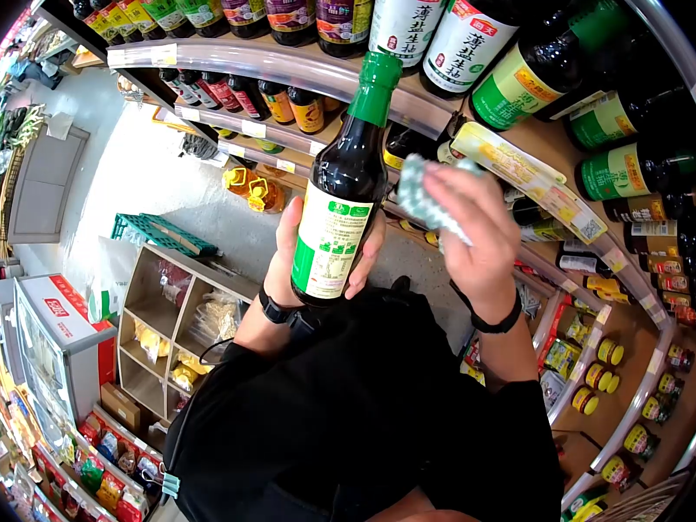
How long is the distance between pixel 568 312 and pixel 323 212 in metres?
1.314

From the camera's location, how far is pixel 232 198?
1557 millimetres

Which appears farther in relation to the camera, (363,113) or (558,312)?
(558,312)

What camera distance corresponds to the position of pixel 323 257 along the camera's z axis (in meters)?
0.236

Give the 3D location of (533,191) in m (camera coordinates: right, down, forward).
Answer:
(0.264, -0.100, 0.304)

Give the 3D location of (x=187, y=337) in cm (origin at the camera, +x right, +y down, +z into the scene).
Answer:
(-63.9, 30.1, 89.5)

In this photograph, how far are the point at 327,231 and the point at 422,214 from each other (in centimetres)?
8.1

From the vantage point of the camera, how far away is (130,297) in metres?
0.811

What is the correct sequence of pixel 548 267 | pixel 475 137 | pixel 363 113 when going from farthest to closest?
pixel 548 267
pixel 475 137
pixel 363 113

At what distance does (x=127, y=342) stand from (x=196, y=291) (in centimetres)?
45.0

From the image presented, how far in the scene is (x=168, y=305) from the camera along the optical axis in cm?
104.7

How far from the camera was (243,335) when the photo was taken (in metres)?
0.395

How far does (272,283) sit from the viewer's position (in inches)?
14.20

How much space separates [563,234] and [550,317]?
30.93 inches

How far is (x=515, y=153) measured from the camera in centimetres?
27.4

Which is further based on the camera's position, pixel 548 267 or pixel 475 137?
pixel 548 267

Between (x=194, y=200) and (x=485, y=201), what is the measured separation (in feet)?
5.894

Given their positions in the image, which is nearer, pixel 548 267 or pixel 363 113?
pixel 363 113

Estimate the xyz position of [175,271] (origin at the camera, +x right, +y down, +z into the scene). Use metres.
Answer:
(-0.720, 0.039, 0.951)

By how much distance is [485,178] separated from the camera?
0.206 meters

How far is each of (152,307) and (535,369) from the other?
1325 millimetres

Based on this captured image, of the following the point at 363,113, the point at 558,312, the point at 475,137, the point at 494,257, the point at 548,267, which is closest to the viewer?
the point at 363,113

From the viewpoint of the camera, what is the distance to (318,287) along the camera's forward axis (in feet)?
0.847
